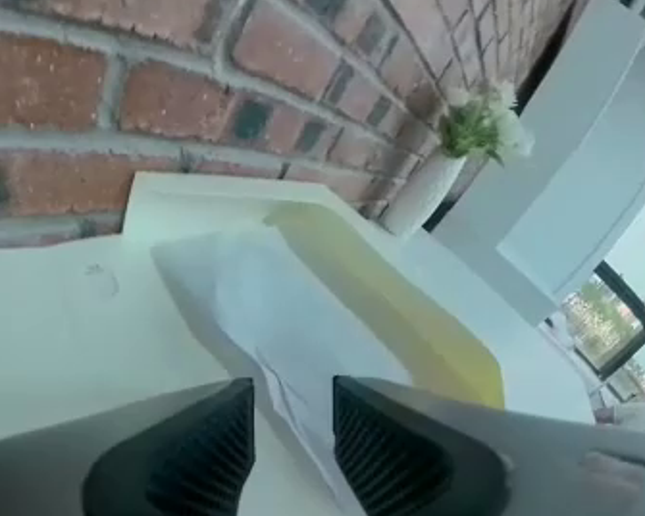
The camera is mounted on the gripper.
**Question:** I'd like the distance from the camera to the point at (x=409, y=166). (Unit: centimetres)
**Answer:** 58.5 centimetres

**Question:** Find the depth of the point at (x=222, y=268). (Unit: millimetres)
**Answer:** 235 millimetres

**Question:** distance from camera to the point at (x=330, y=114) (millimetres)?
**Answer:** 281 millimetres

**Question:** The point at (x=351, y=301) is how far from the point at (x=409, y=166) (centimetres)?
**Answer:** 41.0 centimetres

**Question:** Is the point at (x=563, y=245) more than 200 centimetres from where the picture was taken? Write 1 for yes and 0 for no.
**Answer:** 0

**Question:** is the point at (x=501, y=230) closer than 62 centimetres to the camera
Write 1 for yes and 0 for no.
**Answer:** 0

